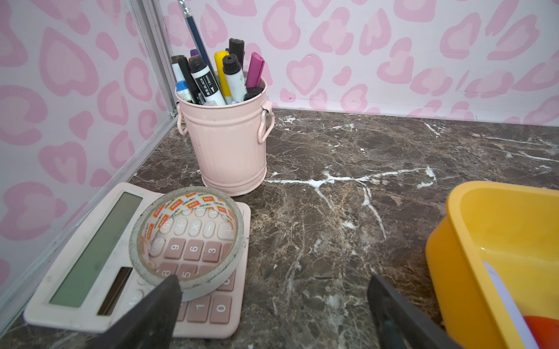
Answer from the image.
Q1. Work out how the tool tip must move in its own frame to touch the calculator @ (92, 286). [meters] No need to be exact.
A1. Shift 0.14 meters to the left, 0.05 meters down and 0.04 meters forward.

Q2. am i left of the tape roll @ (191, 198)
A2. no

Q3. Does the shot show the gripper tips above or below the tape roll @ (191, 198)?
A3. In the shot, the gripper tips are below the tape roll @ (191, 198).

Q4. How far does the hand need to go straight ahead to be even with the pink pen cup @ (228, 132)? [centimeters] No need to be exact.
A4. 13 centimeters from the fingertips.

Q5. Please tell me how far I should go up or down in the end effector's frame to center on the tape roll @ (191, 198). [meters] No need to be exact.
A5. For the arm to point straight at the tape roll @ (191, 198), its up/down shift in the gripper frame is 0.02 meters down.

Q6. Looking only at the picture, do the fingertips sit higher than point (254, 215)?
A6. No.

